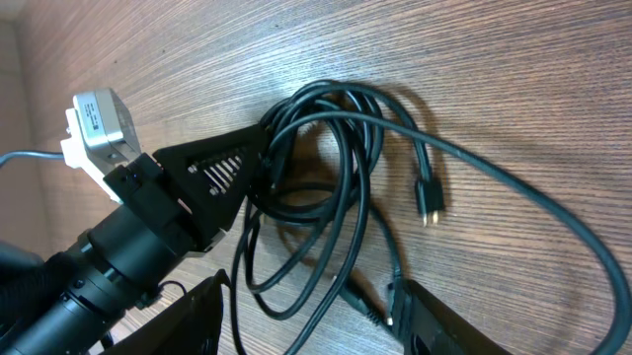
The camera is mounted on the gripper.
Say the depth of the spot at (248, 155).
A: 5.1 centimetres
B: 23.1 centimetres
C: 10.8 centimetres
B

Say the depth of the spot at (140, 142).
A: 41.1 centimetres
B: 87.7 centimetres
A

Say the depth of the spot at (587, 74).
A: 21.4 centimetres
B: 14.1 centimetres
B

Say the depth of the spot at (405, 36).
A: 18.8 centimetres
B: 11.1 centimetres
A

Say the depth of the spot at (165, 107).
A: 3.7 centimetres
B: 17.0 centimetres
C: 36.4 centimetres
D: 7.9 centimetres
C

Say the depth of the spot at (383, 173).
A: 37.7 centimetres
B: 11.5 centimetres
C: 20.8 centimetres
C

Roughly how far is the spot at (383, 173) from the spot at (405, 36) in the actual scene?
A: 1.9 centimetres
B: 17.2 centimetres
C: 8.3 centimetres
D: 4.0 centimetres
C

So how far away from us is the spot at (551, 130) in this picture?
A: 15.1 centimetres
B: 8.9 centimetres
A

